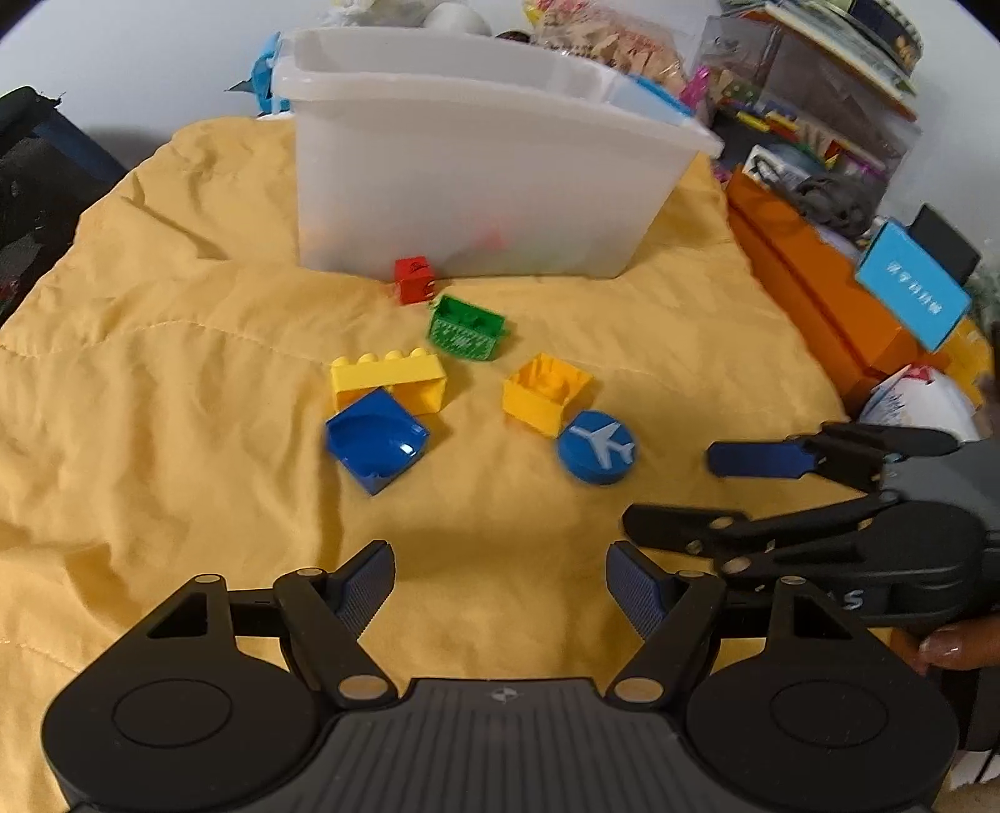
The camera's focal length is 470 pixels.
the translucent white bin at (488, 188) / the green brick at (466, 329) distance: 8.6 cm.
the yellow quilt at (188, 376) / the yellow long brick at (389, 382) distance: 10.5 cm.
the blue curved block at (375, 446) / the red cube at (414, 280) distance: 11.5 cm.
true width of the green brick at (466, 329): 3.6 cm.
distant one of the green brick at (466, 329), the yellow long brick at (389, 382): The green brick.
